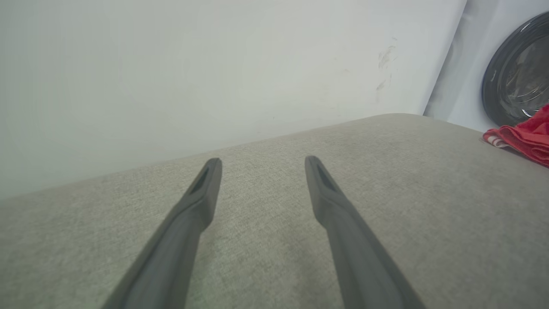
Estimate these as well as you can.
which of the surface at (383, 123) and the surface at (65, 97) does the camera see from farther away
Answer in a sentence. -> Of the surface at (383, 123) and the surface at (65, 97), the more remote from the camera is the surface at (383, 123).
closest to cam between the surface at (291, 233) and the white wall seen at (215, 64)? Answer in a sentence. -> Comparing how far the surface at (291, 233) and the white wall seen at (215, 64) are from the camera, the nearer is the surface at (291, 233).
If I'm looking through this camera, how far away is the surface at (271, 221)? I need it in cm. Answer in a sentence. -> The distance from the camera to the surface at (271, 221) is 14.5 centimetres.
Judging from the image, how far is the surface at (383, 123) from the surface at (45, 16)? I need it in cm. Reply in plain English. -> Straight-line distance, the surface at (383, 123) to the surface at (45, 16): 48.5 centimetres.
